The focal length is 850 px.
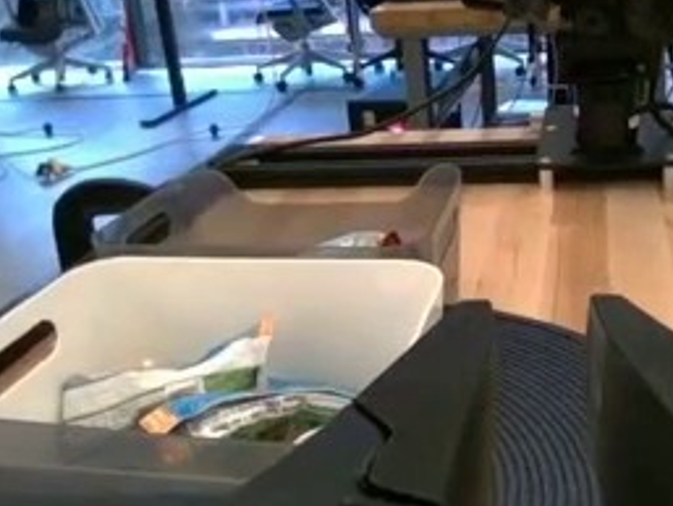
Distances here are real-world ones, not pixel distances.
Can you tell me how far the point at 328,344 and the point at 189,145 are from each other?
144.89 inches

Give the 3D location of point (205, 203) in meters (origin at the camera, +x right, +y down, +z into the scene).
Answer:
(-0.086, -0.035, 0.599)

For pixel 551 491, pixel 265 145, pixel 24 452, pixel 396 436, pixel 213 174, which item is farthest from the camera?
pixel 265 145

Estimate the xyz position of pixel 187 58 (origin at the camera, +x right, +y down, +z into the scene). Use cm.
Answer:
(-82.1, -109.9, 489.5)

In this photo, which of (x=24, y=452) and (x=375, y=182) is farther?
(x=375, y=182)

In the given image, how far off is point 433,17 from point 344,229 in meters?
1.402

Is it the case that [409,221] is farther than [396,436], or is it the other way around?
[409,221]

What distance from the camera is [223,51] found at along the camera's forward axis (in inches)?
189.14

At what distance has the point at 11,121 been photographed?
4.798 m

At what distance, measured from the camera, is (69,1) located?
5014 millimetres

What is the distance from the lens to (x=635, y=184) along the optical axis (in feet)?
2.314

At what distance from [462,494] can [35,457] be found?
0.292 m

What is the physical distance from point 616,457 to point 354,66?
4.131 metres

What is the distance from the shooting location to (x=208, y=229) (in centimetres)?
60.1

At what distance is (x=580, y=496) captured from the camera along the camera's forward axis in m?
0.361

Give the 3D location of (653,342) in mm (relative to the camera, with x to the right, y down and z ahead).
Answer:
(34, 9, 87)

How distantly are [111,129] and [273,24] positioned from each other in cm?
99.8

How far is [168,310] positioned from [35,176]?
3.796 m

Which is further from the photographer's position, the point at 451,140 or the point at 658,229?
the point at 451,140

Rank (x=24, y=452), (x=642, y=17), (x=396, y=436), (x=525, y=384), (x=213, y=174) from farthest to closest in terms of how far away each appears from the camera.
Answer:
(x=213, y=174) > (x=642, y=17) > (x=525, y=384) > (x=24, y=452) > (x=396, y=436)

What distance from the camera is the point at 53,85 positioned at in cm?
531.4

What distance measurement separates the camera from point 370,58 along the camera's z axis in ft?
13.623

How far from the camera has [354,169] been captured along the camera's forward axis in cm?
78.9
